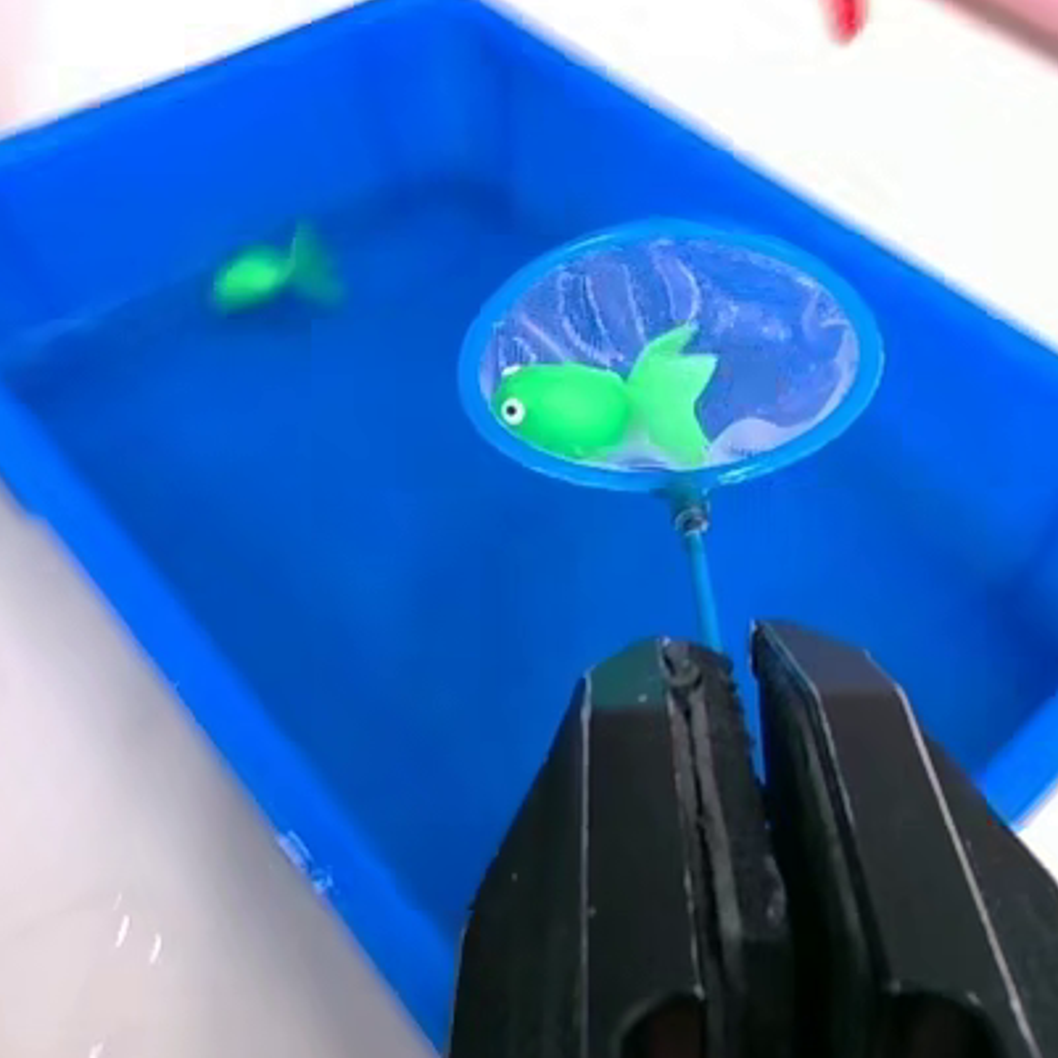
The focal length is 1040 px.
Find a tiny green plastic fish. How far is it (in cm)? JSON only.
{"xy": [299, 270], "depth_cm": 30.7}
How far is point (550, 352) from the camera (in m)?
0.18
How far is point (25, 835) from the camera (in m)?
0.23
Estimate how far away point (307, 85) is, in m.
0.28
